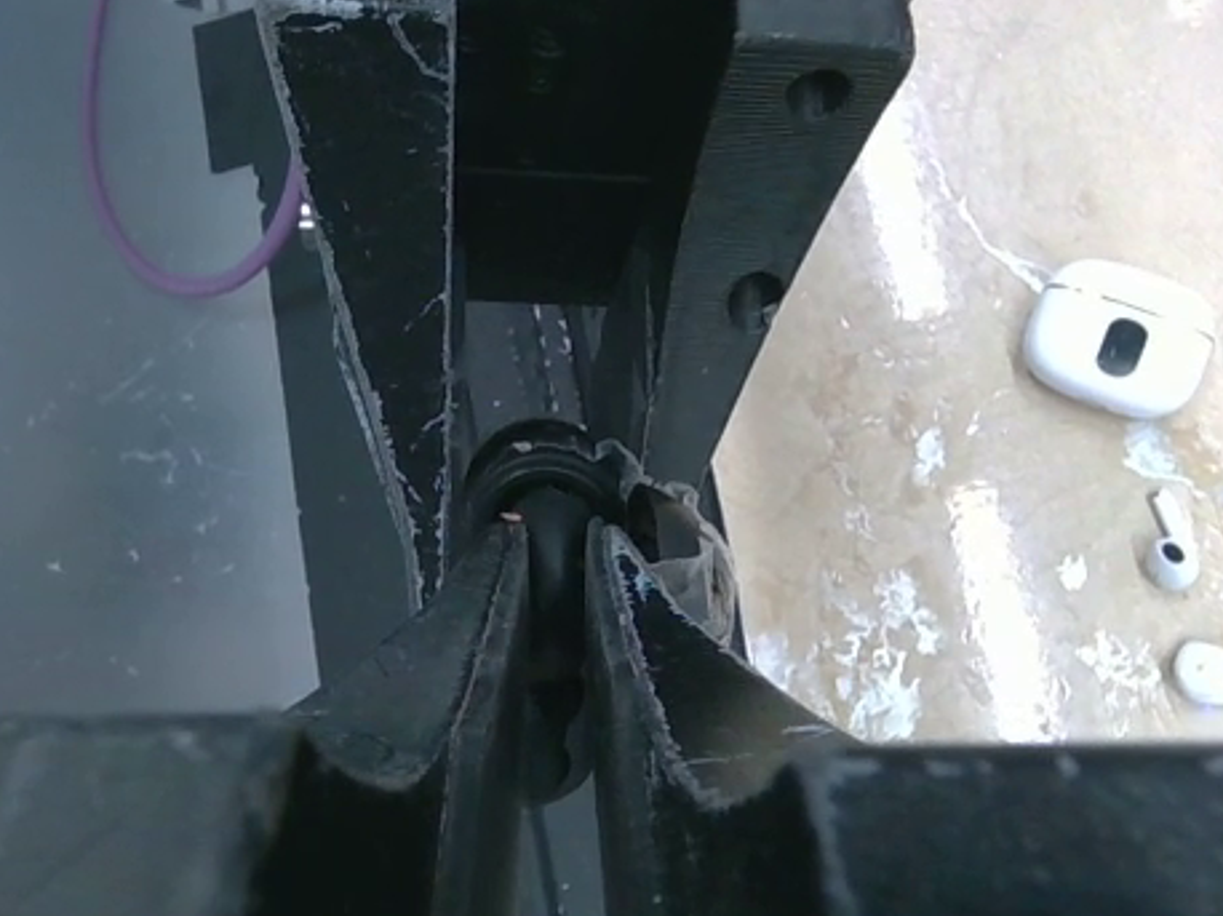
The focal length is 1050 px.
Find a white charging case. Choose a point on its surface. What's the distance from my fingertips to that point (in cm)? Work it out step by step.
Where the fingertips would meet: pixel (558, 543), depth ≈ 14.9 cm
White charging case: pixel (1120, 340), depth ≈ 32.5 cm
Forward = object depth - fingertip depth = 32.5 - 14.9 = 17.6 cm
Right of the fingertips ≈ 17.3 cm
Down from the fingertips ≈ -4.2 cm
Distance = √(forward² + right² + down²) = √(17.6² + 17.3² + (-4.2)²) = 25.0 cm
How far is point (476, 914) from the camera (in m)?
0.08
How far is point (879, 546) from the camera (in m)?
0.35
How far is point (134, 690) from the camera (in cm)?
38.5
